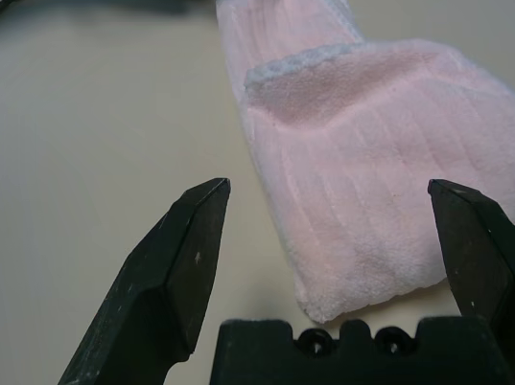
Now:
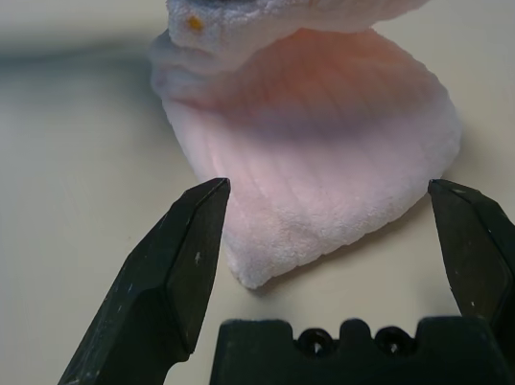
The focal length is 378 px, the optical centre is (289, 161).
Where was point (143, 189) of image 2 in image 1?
hidden
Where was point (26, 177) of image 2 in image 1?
[106, 178]
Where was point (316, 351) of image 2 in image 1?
on the gripper
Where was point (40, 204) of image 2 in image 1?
[117, 206]
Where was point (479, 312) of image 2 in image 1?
on the gripper
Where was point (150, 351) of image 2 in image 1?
on the gripper
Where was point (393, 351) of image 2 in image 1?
on the gripper
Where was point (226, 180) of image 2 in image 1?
on the gripper
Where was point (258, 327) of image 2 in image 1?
on the gripper
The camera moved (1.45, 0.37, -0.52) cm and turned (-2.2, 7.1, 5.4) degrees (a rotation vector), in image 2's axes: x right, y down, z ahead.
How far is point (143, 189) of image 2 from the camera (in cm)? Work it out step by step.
Same point in image 1: hidden, so can't triangulate
Estimated depth ≈ 18.9 cm
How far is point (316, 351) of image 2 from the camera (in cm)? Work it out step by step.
Same point in image 1: it moves with the camera, so can't triangulate
Estimated depth ≈ 6.3 cm
